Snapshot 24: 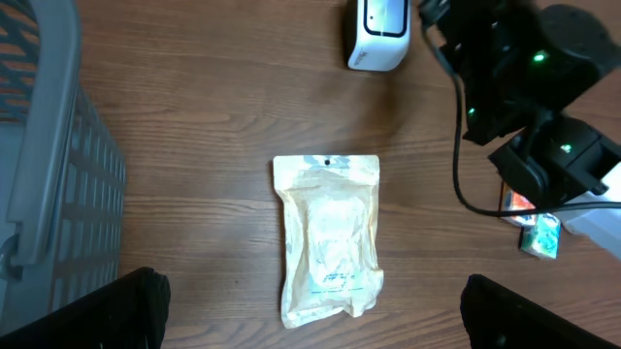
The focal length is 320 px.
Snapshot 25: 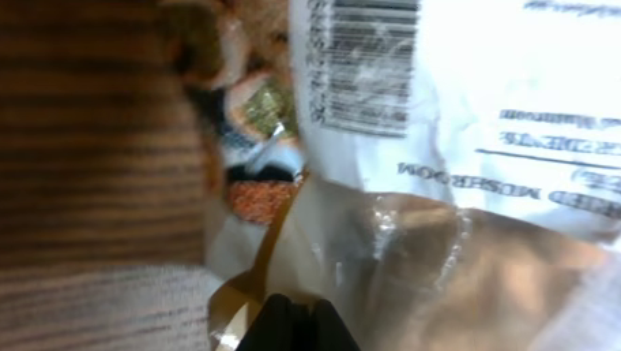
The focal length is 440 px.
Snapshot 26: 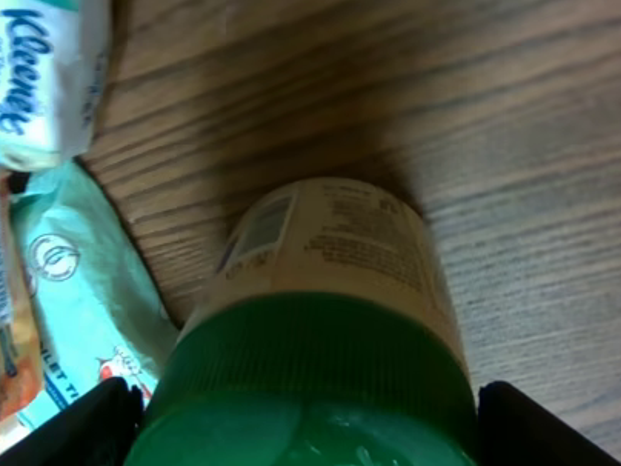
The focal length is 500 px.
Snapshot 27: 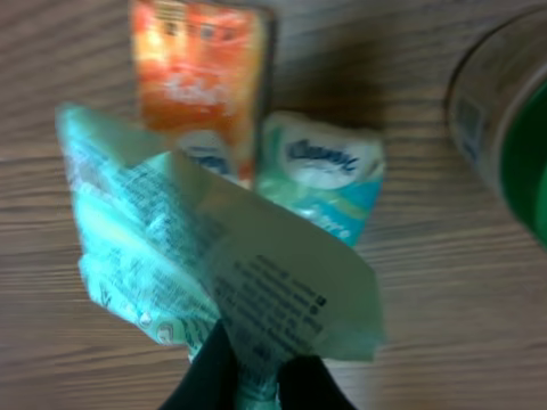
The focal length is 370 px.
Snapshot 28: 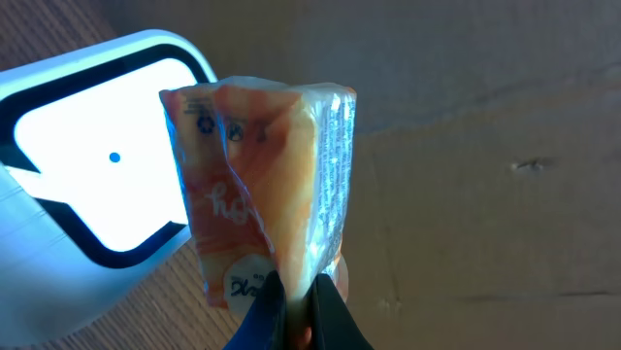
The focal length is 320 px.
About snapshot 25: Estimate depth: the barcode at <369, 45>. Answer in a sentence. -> As far as I can tell, the barcode at <369, 45> is 8.9 cm from the camera.
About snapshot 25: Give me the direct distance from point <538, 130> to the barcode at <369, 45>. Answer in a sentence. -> distance from point <538, 130> to the barcode at <369, 45> is roughly 5.1 cm
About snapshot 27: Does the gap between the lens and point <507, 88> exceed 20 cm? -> No.
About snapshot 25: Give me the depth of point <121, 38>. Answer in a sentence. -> The z-distance from the camera to point <121, 38> is 7.6 cm.
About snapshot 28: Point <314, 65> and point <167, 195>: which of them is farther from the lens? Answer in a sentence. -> When point <314, 65> and point <167, 195> are compared by camera distance, the farther is point <314, 65>.
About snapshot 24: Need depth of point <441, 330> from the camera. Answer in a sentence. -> From the lens, point <441, 330> is about 48.3 cm away.
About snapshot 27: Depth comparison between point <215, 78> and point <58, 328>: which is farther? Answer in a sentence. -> From the camera's viewpoint, the farther of point <215, 78> and point <58, 328> is point <58, 328>.
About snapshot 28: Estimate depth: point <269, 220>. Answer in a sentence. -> The depth at point <269, 220> is 7.7 cm.
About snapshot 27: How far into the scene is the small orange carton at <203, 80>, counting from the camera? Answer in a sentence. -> The estimated depth of the small orange carton at <203, 80> from the camera is 14.5 cm.
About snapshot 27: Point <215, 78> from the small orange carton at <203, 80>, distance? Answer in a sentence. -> The 3D distance between point <215, 78> and the small orange carton at <203, 80> comes to 0.5 cm.
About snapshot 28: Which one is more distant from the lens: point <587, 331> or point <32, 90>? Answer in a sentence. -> Of point <587, 331> and point <32, 90>, the camera is farther from point <587, 331>.
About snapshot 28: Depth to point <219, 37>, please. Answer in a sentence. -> The z-distance from the camera to point <219, 37> is 20.9 cm.
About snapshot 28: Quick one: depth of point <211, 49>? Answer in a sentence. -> Point <211, 49> has a depth from the camera of 21.4 cm.
